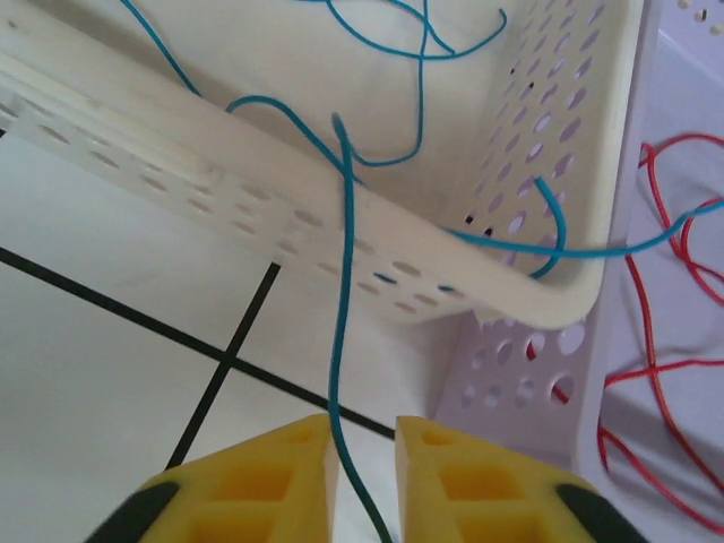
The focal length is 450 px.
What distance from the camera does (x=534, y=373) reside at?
0.117 m

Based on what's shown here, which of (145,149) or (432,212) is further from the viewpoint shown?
(432,212)

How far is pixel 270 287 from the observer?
0.162 metres

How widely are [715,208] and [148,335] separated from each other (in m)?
0.307

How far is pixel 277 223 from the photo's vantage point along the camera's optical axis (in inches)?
4.96

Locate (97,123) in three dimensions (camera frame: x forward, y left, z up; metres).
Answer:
(0.110, 0.065, 0.037)

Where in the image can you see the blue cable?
[338,341]

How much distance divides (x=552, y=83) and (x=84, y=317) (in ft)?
0.605

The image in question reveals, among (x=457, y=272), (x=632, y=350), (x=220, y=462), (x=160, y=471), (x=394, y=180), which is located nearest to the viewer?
(x=220, y=462)

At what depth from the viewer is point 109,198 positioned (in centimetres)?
15.1

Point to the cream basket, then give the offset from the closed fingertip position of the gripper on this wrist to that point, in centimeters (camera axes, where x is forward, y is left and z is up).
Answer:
(170, 125), offset (-1.1, 3.7, 6.2)

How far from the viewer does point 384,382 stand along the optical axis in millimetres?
167

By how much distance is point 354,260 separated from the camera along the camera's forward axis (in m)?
0.127

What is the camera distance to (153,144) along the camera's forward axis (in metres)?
0.106

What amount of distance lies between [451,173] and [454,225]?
2.8 cm

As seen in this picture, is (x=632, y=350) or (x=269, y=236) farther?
(x=632, y=350)

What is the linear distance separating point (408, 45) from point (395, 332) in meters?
0.140

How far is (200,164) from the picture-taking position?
0.105 metres

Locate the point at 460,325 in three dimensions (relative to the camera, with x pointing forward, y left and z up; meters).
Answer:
(0.180, -0.041, -0.021)
